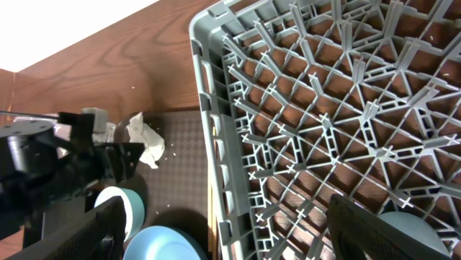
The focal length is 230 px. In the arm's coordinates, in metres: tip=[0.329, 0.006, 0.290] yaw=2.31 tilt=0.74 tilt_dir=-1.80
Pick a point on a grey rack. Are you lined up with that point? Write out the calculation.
Grey rack: pixel (256, 25)
Where the gripper would land, going straight down: (316, 180)
Error right in the image ~ -0.063 m
Error up in the image ~ 0.222 m
Image right, in the arm's axes = (cos(yaw), sin(yaw)) = (cos(2.31), sin(2.31)) = (-0.674, 0.739)
Image up, in the arm's axes = (-sin(yaw), cos(yaw)) = (-0.739, -0.674)
Move = error right * image right + error up * image up = -0.063 * (-0.674, 0.739) + 0.222 * (-0.739, -0.674) = (-0.122, -0.196) m
Goal = tip + move = (0.329, 0.006) + (-0.122, -0.196) = (0.207, -0.190) m
Distance to move = sqrt((-0.122)**2 + (-0.196)**2) = 0.231 m
Lined up (within 0.02 m)? 0.231 >= 0.02, so no
